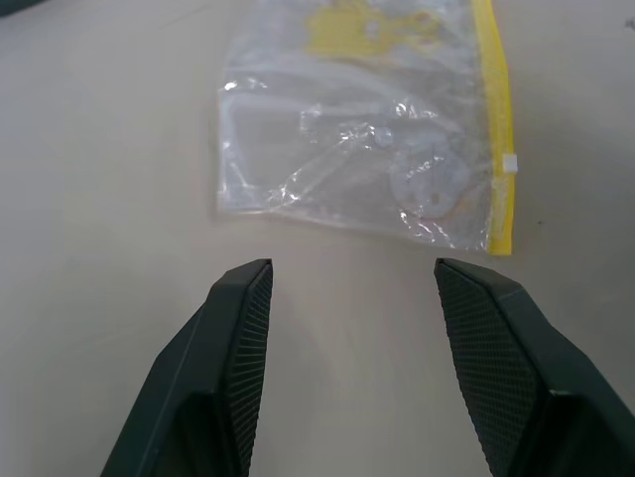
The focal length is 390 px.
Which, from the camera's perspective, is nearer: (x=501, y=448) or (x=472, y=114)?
(x=501, y=448)

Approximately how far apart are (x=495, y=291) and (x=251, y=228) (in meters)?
0.14

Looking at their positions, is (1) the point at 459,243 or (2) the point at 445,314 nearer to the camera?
(2) the point at 445,314

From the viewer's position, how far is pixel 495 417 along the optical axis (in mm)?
69

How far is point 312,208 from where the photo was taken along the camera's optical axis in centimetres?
19.3

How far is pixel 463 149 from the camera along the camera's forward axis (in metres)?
0.20

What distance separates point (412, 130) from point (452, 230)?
0.06 metres

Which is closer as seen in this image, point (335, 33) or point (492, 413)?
point (492, 413)

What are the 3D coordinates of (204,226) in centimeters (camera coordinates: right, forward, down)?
(-5.4, 18.9, -0.7)

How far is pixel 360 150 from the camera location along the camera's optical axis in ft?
0.67

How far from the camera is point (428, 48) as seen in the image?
0.757 feet

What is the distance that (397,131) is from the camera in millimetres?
207

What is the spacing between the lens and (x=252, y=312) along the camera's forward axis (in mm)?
74

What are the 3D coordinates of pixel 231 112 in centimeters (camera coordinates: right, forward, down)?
(-4.7, 21.5, -7.0)

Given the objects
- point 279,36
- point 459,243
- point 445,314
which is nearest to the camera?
point 445,314

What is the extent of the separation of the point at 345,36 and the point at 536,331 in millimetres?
221

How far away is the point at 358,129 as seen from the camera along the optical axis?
0.681 ft

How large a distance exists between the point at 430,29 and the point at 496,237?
138mm

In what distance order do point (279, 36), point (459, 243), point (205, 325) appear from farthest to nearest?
1. point (279, 36)
2. point (459, 243)
3. point (205, 325)

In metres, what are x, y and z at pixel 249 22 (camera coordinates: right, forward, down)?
(-0.043, 0.244, -0.136)

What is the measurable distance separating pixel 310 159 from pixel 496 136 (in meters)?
0.10

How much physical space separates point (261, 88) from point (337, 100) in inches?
1.72

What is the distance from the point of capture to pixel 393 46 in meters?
0.23
